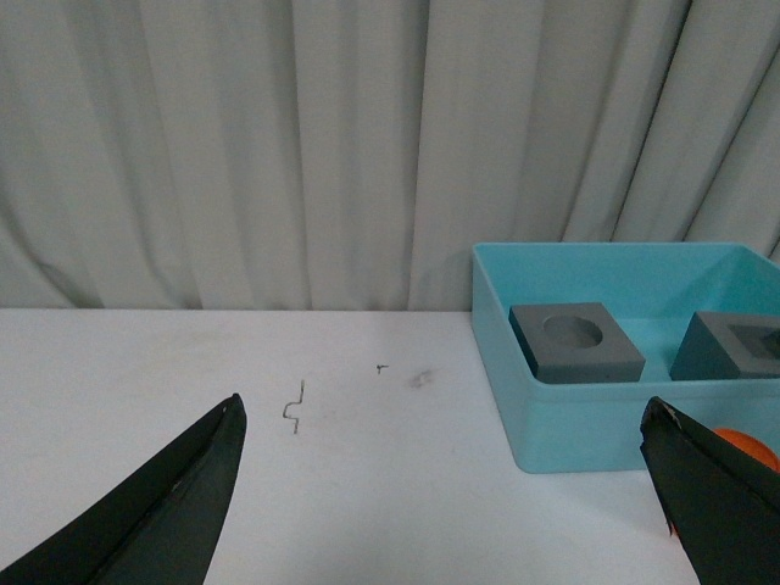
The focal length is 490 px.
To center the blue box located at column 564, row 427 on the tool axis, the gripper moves 12.1 centimetres to the right and 19.1 centimetres down.
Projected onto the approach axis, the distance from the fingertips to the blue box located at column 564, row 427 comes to 18.6 centimetres.
